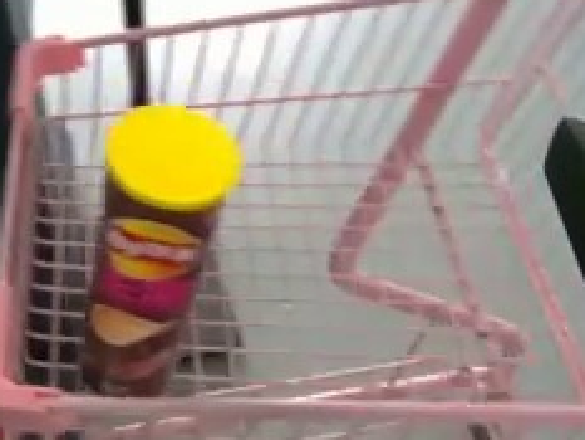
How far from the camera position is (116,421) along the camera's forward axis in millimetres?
420

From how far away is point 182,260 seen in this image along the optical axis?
0.431 m

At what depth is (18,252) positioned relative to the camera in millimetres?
510

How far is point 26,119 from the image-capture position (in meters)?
0.553

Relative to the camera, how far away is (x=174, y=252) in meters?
0.426

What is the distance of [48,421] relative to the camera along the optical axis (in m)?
0.411

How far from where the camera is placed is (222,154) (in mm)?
412

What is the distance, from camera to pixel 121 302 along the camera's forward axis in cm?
45.9
